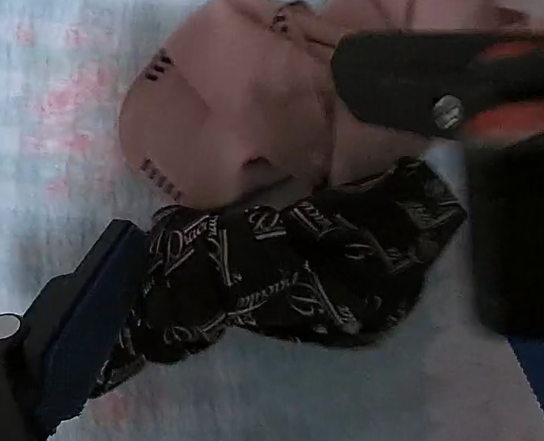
Measured from the camera, the black scrunchie seen at x=291, y=273 is 11.5 centimetres away.
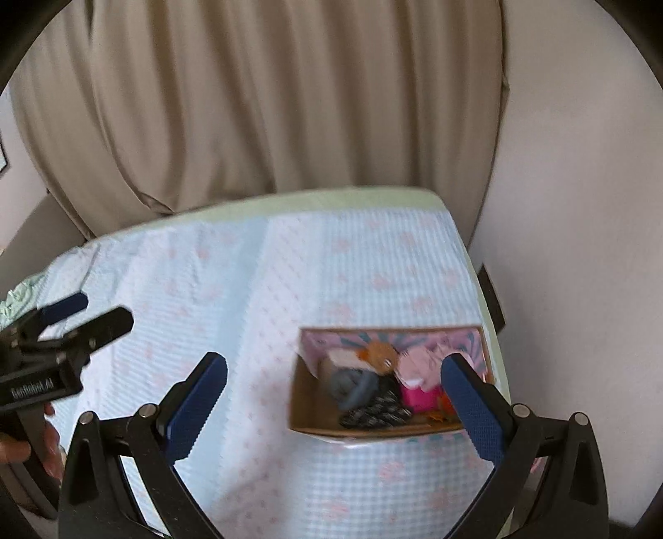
Measured from the camera, the cardboard box seen at x=305, y=399 is 38.0 centimetres away.
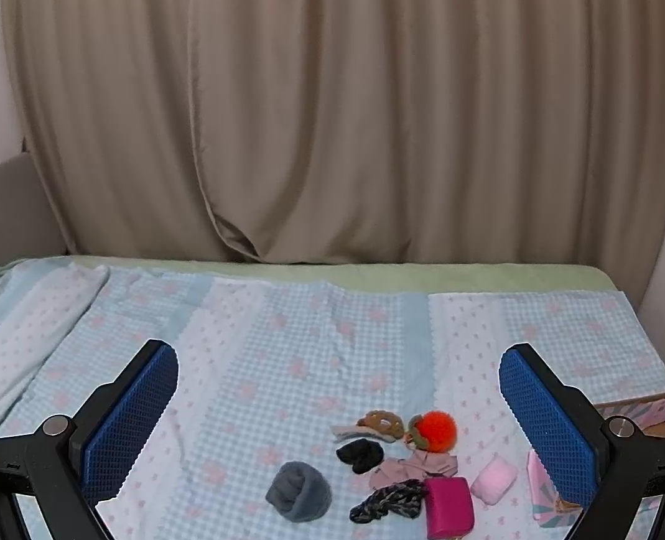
Measured from the camera, the pale pink roll seen at x=493, y=481 is 45.2 centimetres away.
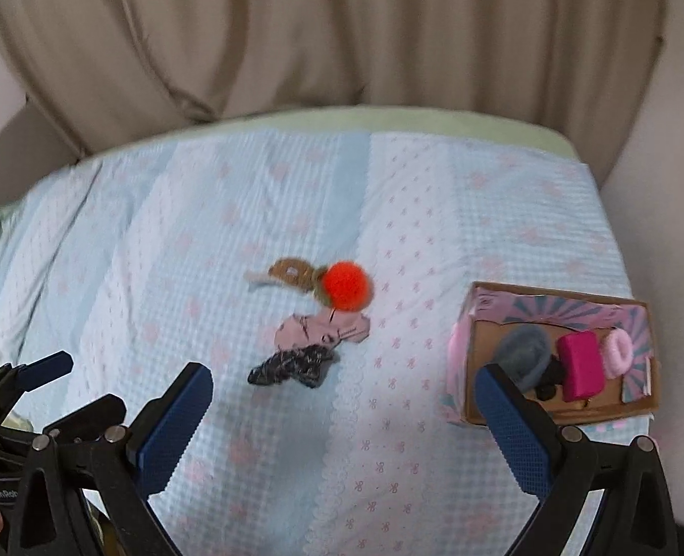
Measured from the camera, the brown scrunchie seen at x=291, y=270 is 48.2 centimetres away.
